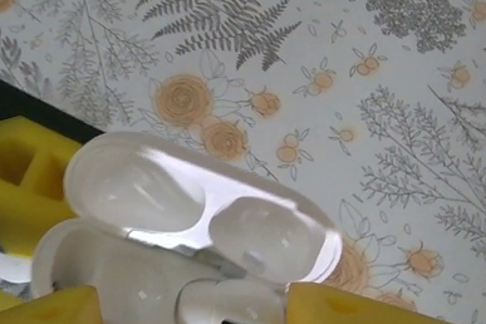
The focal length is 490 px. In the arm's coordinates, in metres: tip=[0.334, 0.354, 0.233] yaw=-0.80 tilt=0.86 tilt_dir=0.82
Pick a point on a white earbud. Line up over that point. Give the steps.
White earbud: at (236, 313)
Spot straight below the gripper: (196, 310)
Offset right in the image ~ 0.008 m
Offset up in the image ~ -0.001 m
Image right, in the arm's axes = (cos(yaw), sin(yaw)) = (cos(-0.80), sin(-0.80)) = (0.697, -0.717)
Image up, in the arm's axes = (-sin(yaw), cos(yaw)) = (0.717, 0.697)
Move = offset right * image right + offset up * image up = 0.008 * (0.697, -0.717) + (-0.001) * (0.717, 0.697) = (0.005, -0.006) m
New position = tip + move = (0.334, 0.354) + (0.005, -0.006) = (0.339, 0.348) m
Length of the move = sqrt(0.005**2 + (-0.006)**2) = 0.008 m
Lined up before moving (within 0.02 m)? 0.008 < 0.02, so yes
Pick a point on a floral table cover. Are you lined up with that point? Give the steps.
Floral table cover: at (337, 5)
Spot straight below the gripper: (196, 310)
Offset right in the image ~ 0.101 m
Offset up in the image ~ 0.223 m
Image right, in the arm's axes = (cos(yaw), sin(yaw)) = (cos(-0.80), sin(-0.80)) = (0.697, -0.717)
Image up, in the arm's axes = (-sin(yaw), cos(yaw)) = (0.717, 0.697)
Move = offset right * image right + offset up * image up = 0.101 * (0.697, -0.717) + 0.223 * (0.717, 0.697) = (0.230, 0.083) m
New position = tip + move = (0.334, 0.354) + (0.230, 0.083) = (0.564, 0.437) m
Length of the move = sqrt(0.230**2 + 0.083**2) = 0.245 m
Lined up (within 0.02 m)? 0.245 >= 0.02, so no
